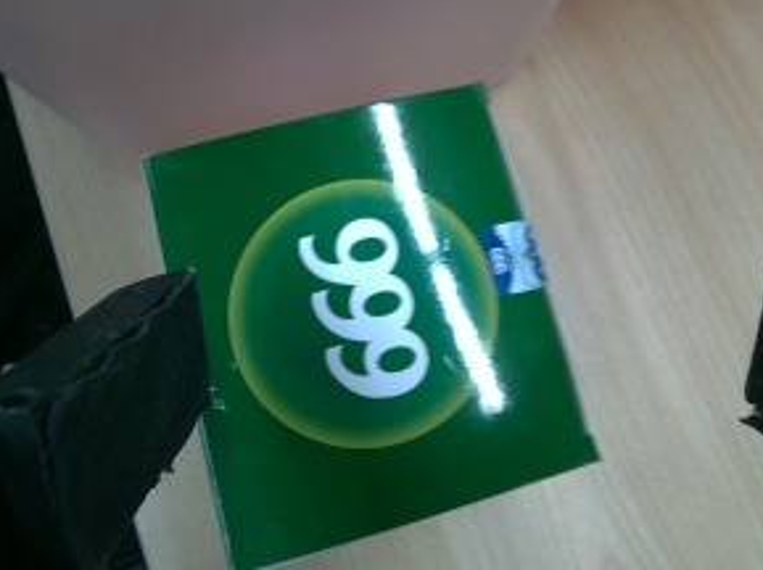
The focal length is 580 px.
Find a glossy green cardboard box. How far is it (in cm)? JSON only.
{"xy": [394, 410], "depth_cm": 11.5}
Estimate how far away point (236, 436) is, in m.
0.11
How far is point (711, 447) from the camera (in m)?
0.20
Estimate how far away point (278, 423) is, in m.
0.11
